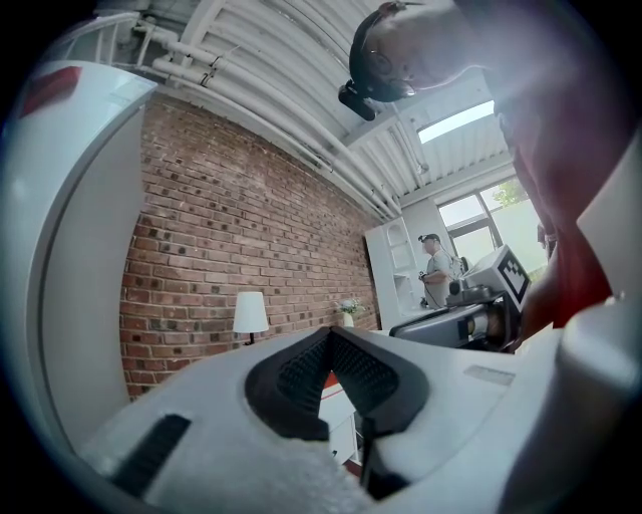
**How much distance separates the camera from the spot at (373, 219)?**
2803 millimeters

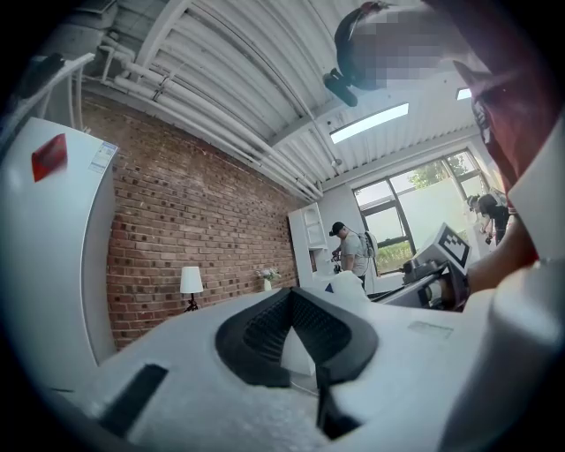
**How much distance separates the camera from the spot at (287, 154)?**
2328 millimeters

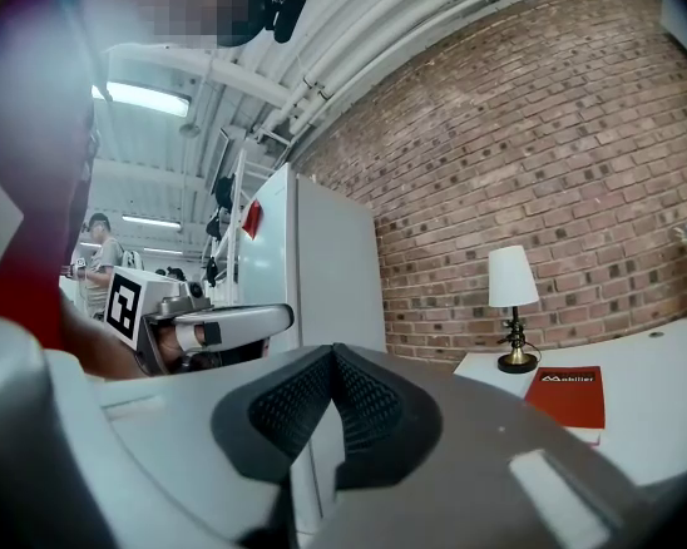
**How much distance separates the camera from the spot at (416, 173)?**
896 millimeters

